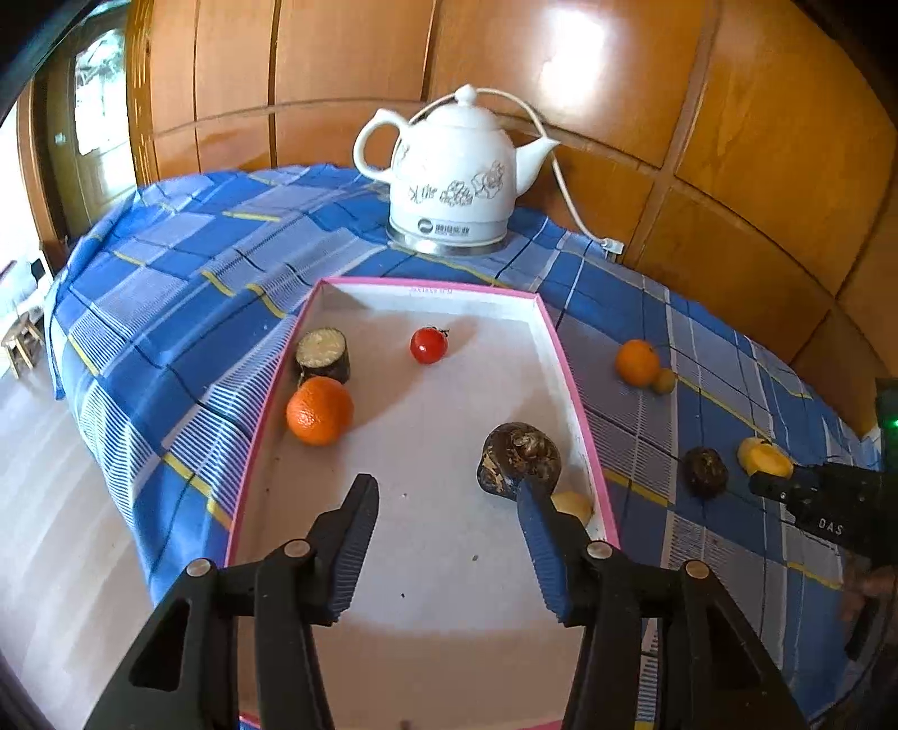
**Question:** How far is the cherry tomato at [428, 343] from the small pale fruit at [572, 503], in centimetres? Just the number.
**Answer:** 14.3

